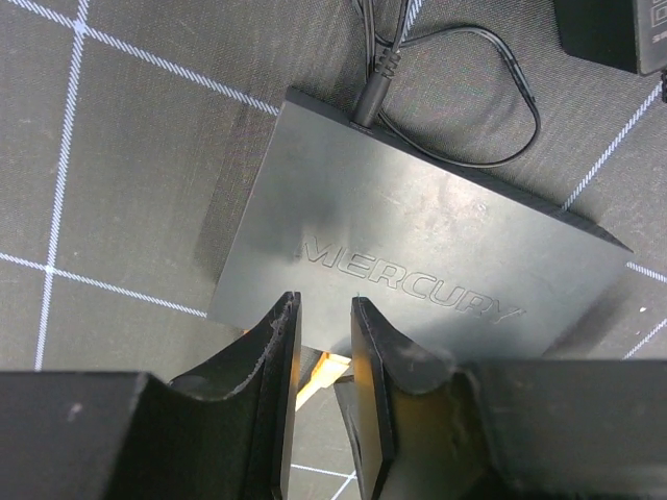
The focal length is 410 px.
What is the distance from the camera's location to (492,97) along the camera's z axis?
0.523 ft

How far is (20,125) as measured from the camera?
15.4 centimetres

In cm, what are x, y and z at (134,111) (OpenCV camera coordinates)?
(-7.6, -5.3, 15.4)

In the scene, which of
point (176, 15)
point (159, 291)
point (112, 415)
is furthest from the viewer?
point (159, 291)

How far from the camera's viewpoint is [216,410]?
44 millimetres

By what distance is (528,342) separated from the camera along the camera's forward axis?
0.640 feet

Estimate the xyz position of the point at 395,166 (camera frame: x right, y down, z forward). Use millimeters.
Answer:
(22, -31, 146)

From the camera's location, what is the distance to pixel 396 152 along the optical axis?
14.3cm

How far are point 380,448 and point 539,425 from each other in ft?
0.143

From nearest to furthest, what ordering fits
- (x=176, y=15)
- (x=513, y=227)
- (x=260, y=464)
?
1. (x=260, y=464)
2. (x=176, y=15)
3. (x=513, y=227)

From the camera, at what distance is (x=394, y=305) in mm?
179

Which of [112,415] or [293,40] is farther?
[293,40]

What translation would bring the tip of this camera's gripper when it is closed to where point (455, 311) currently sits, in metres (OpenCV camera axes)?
(0.058, 0.008, 0.033)

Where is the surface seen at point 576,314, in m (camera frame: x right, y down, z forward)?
(0.112, 0.029, 0.187)

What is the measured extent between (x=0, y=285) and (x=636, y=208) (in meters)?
0.301

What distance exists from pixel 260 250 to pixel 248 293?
0.070 feet

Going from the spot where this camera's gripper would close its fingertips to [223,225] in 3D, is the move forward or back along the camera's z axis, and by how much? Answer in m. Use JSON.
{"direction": "forward", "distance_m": 0.032}

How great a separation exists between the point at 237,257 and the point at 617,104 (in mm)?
165

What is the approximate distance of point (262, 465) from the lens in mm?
66

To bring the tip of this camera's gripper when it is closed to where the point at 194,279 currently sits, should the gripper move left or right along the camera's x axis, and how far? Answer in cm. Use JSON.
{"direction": "left", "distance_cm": 6.4}

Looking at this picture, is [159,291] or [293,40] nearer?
[293,40]

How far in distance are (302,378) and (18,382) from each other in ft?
0.695

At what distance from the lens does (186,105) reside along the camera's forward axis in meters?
0.154

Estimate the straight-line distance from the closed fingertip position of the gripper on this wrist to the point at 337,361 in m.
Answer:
0.068

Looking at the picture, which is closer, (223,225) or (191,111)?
(191,111)

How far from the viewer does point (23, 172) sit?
0.538 feet

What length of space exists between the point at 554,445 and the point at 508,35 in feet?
0.518
